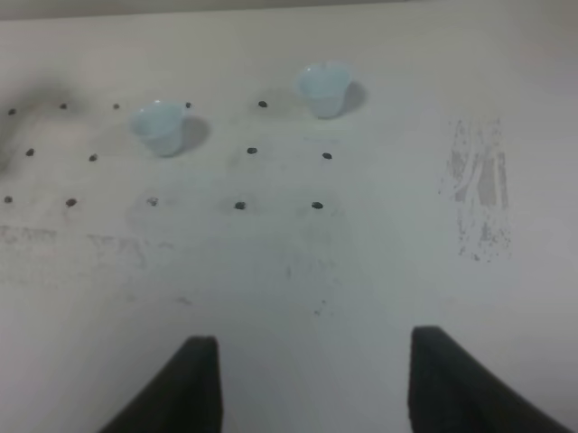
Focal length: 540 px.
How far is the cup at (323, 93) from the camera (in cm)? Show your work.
Real size ~ 5.4 cm
Edge pixels: (323, 62), (323, 117)
Apparent size = 117 - 62 = 55 px
Depth = focal length * real size / apparent size = 540 * 5.4 / 55 = 53.0 cm
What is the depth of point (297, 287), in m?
0.435
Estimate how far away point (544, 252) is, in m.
0.423
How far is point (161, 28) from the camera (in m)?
0.734
